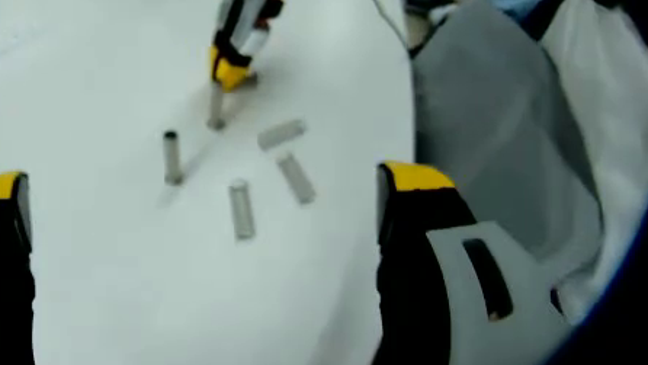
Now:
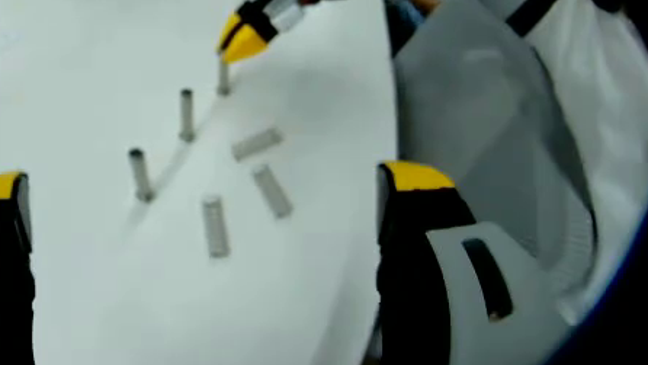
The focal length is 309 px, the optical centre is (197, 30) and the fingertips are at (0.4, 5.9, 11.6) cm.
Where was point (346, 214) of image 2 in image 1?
[363, 202]
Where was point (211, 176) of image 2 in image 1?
[237, 163]
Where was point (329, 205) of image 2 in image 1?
[349, 193]
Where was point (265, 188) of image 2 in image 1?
[289, 175]
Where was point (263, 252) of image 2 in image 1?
[287, 236]
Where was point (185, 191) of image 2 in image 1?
[212, 176]
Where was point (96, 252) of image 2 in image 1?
[122, 234]
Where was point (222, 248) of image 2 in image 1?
[248, 230]
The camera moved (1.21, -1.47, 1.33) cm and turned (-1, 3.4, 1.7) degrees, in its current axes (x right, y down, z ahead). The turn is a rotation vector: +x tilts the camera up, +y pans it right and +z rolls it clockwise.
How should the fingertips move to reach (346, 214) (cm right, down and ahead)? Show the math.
Match in image 1: (363, 202)
Lens distortion: too large to triangulate
Depth ≈ 20.5 cm
Right of the camera ≈ 12.6 cm
Down from the camera ≈ 15.5 cm
From the fingertips = (right, down, depth) − fingertips = (12.6, 15.5, 20.5) − (0.4, 5.9, 11.6) = (12.2, 9.6, 8.9) cm
Would the fingertips close on that exact spot? no
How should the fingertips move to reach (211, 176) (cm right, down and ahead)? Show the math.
Match in image 1: (237, 163)
Lens distortion: too large to triangulate
Depth ≈ 25.1 cm
Right of the camera ≈ 1.2 cm
Down from the camera ≈ 12.9 cm
From the fingertips = (right, down, depth) − fingertips = (1.2, 12.9, 25.1) − (0.4, 5.9, 11.6) = (0.8, 7.0, 13.5) cm
Would the fingertips close on that exact spot? no
